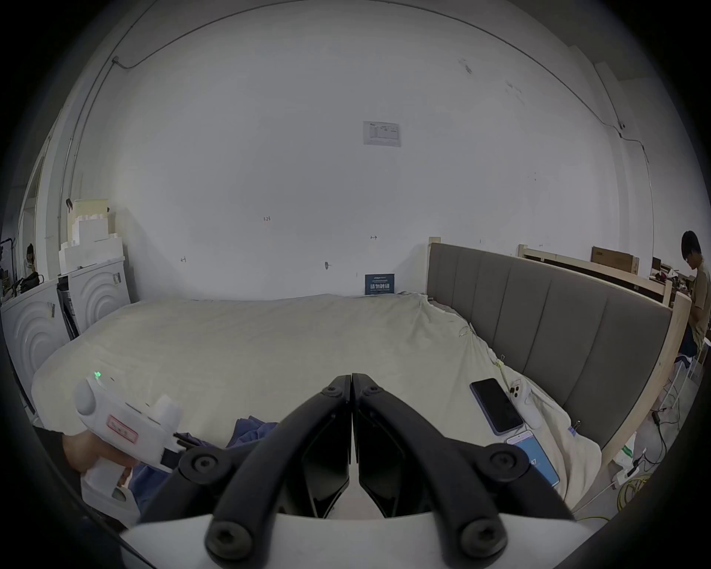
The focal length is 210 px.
**Give me the depth of the surface at (447, 383). I need it in centimeters. A rough figure will do. Reply in plain English.**
46 cm from the camera.

**distance from camera to the surface at (307, 346)? I need it in centimeters. A rough figure will do. Reply in plain English.**
I'd say 66 cm.

**Camera distance of the surface at (457, 135)? I need it in centimeters. A rough figure will do. Reply in plain English.**
The depth is 105 cm.

**Checking: how far is the surface at (465, 294) from my camera right now? I need it in centimeters. A rough figure will do. Reply in plain English.**
The surface at (465, 294) sits about 75 cm away.

